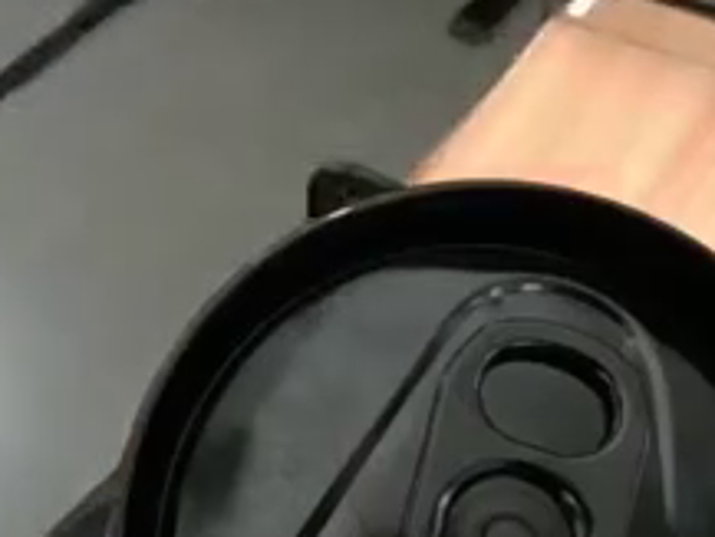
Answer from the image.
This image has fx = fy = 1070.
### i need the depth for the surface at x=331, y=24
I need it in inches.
around 89.2 in

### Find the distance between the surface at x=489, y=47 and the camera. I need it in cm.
around 221.5 cm

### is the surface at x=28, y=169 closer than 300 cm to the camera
yep

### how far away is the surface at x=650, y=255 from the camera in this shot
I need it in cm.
around 8.6 cm

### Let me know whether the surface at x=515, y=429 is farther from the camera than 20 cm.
nope

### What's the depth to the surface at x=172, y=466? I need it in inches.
around 3.2 in

